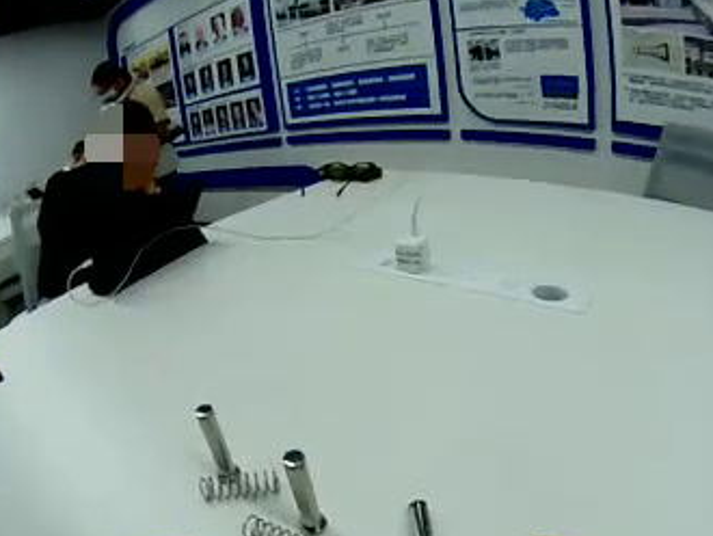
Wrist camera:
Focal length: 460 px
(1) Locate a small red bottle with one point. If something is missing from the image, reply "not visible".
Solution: not visible
(2) Give a pixel on any pins, and its distance along the optical axis in m. If something is missing from the image, reply "not visible".
Solution: (303,487), 0.21 meters
